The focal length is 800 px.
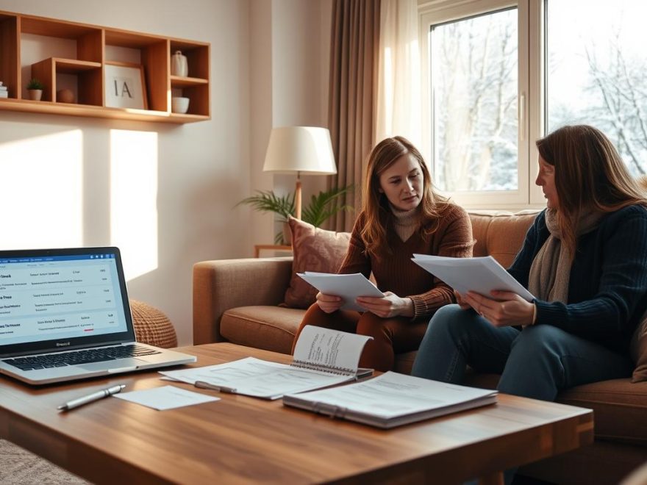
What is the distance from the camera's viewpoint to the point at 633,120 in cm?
339

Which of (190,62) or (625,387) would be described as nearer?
(625,387)

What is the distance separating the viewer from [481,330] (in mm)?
2016

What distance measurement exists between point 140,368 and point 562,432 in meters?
0.85

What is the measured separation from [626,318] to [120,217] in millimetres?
2915

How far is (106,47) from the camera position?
13.4ft

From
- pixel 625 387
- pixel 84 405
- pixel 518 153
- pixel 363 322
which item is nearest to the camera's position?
pixel 84 405

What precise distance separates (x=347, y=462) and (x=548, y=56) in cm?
309

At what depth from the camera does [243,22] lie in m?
4.64

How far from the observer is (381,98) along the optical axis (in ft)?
13.7

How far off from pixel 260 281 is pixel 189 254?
1.17 metres

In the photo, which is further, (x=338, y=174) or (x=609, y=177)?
(x=338, y=174)

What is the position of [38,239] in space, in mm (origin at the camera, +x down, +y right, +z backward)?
(-13, -1406, -3934)

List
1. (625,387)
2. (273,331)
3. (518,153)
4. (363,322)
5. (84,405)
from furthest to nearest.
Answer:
(518,153) → (273,331) → (363,322) → (625,387) → (84,405)

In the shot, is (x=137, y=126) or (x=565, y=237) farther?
(x=137, y=126)

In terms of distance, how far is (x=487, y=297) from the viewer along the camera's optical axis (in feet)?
6.18

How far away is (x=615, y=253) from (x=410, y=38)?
7.79 feet

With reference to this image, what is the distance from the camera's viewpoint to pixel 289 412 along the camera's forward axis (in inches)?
50.0

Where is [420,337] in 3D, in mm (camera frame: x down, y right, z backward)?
(284, 291, -2379)

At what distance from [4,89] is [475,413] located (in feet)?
9.90

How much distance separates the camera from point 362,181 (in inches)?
170

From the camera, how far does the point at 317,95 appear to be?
4.71 meters

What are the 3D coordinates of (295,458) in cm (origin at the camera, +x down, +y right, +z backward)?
(28, -4, -101)
